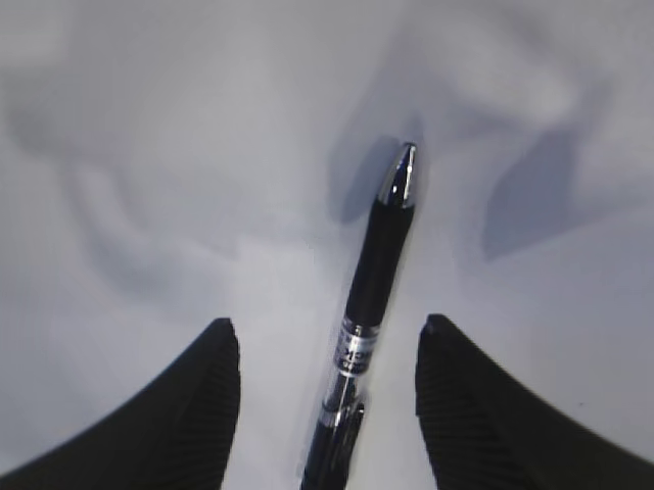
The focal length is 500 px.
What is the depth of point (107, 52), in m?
0.143
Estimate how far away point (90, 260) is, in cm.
17.5
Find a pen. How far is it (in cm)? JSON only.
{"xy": [370, 317], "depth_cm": 14.4}
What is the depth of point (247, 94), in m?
0.138
